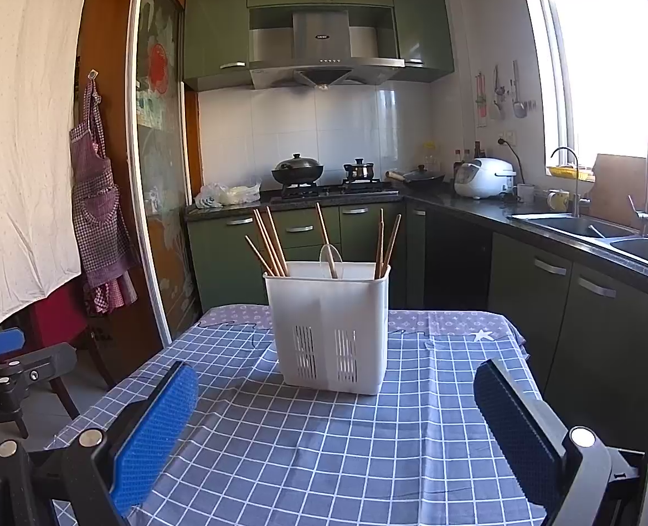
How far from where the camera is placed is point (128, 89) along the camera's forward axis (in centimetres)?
106.9

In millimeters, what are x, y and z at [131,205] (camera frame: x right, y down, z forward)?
(-783, -237, 1220)

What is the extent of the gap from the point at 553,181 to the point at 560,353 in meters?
0.985

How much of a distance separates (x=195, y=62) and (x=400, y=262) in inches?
69.56

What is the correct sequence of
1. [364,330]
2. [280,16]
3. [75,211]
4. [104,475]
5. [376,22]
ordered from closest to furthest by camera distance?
1. [104,475]
2. [364,330]
3. [75,211]
4. [280,16]
5. [376,22]

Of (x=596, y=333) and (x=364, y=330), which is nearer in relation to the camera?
(x=364, y=330)

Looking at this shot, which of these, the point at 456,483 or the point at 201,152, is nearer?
the point at 456,483

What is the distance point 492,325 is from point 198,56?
2084mm

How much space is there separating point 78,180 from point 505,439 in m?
1.540

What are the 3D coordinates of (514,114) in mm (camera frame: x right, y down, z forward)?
(1033, -821, 1526)

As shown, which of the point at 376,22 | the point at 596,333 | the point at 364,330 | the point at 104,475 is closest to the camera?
the point at 104,475

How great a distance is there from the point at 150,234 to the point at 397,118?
1872 millimetres

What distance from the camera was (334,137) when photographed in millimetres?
2300

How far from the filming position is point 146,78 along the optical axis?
1277 millimetres

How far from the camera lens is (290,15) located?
71.79 inches

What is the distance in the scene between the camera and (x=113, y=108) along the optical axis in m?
1.117

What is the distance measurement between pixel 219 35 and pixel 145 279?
1.510 meters

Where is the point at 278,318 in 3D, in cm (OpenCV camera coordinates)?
(-5.4, 6.7, 40.6)

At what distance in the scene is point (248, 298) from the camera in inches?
78.37

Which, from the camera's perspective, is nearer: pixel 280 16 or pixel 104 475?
pixel 104 475

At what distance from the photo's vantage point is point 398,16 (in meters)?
1.758

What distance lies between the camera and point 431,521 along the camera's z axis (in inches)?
8.60

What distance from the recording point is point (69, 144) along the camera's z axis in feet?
3.547
